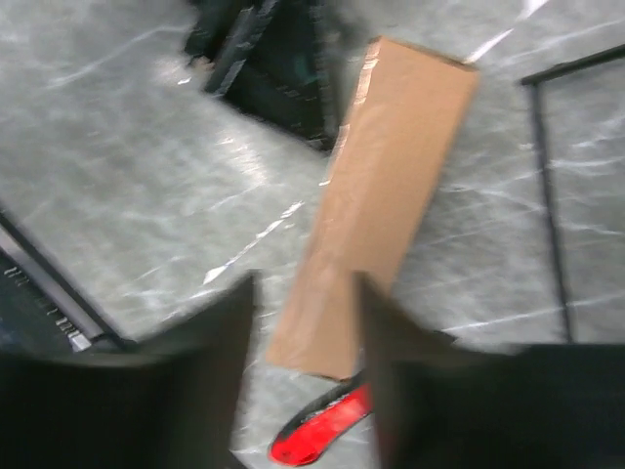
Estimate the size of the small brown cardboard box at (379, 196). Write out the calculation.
Physical span ≈ 17.7 cm
Opposite edges: (319, 374), (428, 51)
Apparent span = √((428 − 319)² + (374 − 51)²) = 341 px
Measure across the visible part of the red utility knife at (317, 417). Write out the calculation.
Physical span ≈ 3.5 cm
Opposite edges: (307, 406), (336, 438)
Apparent span = √((336 − 307)² + (438 − 406)²) = 43 px
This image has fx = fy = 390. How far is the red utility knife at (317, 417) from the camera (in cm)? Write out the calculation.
Depth = focal length × physical span ÷ apparent span = 390 × 3.5 ÷ 43 = 31.7 cm
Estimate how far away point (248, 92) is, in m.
0.21
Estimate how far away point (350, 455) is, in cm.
35.0
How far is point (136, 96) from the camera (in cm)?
29.3
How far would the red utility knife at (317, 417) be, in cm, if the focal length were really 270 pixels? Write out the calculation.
Depth = focal length × physical span ÷ apparent span = 270 × 3.5 ÷ 43 = 22.0 cm
